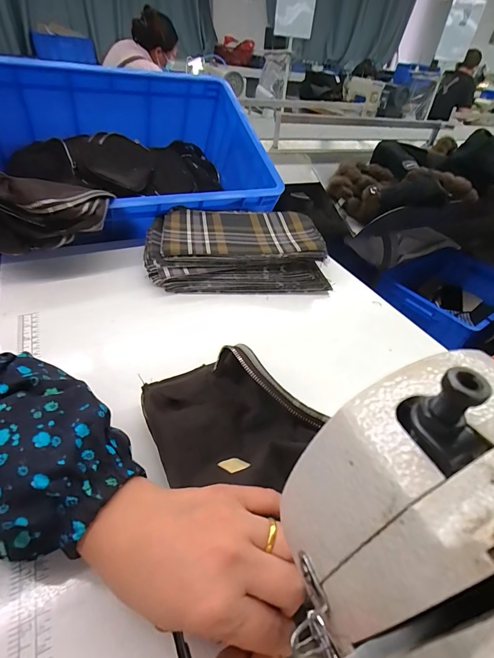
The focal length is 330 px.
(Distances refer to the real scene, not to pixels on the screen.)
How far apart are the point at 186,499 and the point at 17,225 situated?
427mm

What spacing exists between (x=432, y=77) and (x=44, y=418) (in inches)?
115.35

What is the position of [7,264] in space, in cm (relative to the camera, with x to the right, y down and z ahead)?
(-36.2, -9.8, 49.2)

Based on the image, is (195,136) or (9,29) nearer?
(195,136)

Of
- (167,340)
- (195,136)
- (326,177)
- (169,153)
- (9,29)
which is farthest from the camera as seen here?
(9,29)

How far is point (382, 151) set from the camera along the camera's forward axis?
1.022 m

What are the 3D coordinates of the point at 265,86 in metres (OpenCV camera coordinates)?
(0.102, -1.365, 1.829)

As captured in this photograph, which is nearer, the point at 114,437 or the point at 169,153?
the point at 114,437

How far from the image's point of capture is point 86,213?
1.552 feet

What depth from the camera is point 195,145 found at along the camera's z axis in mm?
848

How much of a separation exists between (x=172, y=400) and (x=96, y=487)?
0.399ft

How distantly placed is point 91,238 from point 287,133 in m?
0.781

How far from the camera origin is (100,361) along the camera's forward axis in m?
0.443

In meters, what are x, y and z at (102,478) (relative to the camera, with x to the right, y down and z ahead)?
(-0.096, 0.100, 0.217)

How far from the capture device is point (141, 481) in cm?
23.3

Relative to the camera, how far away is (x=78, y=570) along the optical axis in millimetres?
233

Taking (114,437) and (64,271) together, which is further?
(64,271)

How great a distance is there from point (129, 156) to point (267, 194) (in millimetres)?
323

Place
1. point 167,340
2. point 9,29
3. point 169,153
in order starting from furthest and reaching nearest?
point 9,29, point 169,153, point 167,340

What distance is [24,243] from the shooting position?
1.459 feet

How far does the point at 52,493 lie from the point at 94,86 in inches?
29.82

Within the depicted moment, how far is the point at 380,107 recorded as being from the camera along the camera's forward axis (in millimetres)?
2134

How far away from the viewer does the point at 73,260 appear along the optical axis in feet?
1.730
